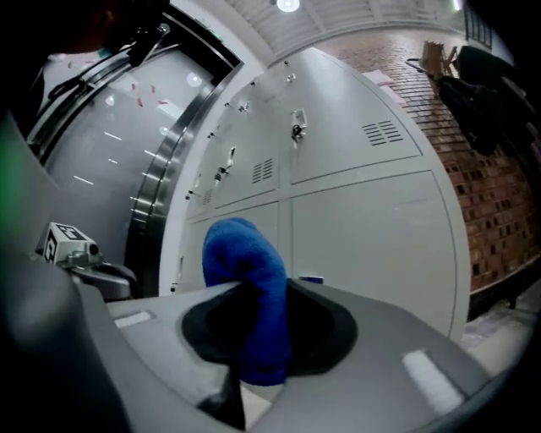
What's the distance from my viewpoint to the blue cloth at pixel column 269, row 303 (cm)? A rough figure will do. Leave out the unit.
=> 9
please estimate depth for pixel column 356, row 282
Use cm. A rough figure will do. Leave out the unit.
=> 15
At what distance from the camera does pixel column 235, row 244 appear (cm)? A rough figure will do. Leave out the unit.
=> 9
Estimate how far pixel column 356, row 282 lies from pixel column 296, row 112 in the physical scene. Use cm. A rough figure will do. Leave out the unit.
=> 46
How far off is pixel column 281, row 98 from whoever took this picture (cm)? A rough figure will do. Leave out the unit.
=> 42
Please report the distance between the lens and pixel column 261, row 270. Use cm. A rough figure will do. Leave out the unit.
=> 9
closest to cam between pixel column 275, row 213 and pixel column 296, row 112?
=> pixel column 275, row 213
